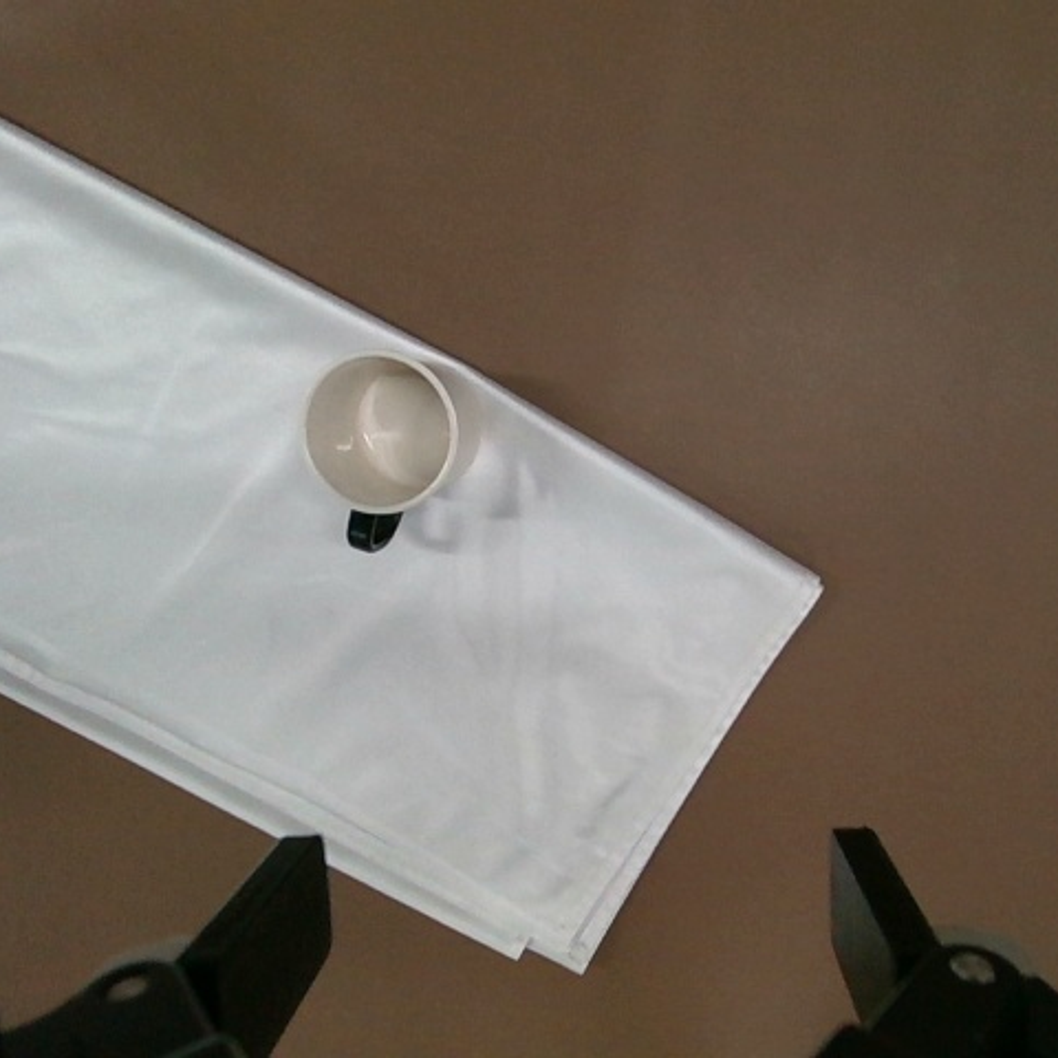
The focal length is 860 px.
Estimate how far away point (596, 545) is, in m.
0.58
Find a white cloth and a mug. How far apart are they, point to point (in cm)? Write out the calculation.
White cloth: at (492, 704), depth ~ 59.6 cm
Mug: at (391, 435), depth ~ 57.3 cm
Offset in the image plane ~ 19.6 cm
Depth offset = 59.6 - 57.3 = 2.3 cm
Total distance = sqrt(offset in the image plane**2 + depth offset**2) = sqrt(19.6**2 + 2.3**2) = 19.7 cm
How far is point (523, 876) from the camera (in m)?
0.61
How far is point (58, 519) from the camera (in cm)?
58.7
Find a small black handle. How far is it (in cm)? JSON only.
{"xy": [371, 530], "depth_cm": 52.8}
